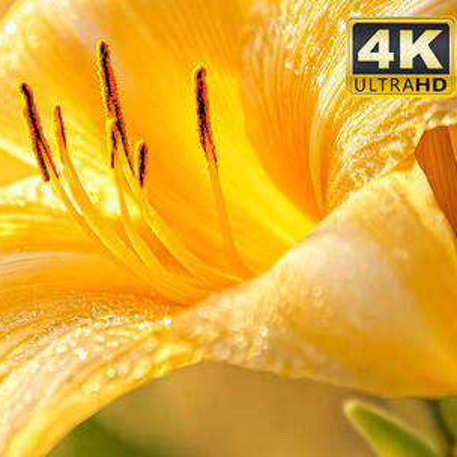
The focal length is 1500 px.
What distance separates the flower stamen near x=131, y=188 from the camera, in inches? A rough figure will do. Maybe 9 in.
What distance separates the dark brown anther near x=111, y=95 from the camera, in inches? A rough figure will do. Maybe 9 in.
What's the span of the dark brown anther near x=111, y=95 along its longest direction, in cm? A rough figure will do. It's about 2 cm long.
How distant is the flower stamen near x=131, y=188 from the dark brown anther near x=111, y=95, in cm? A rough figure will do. About 2 cm apart.
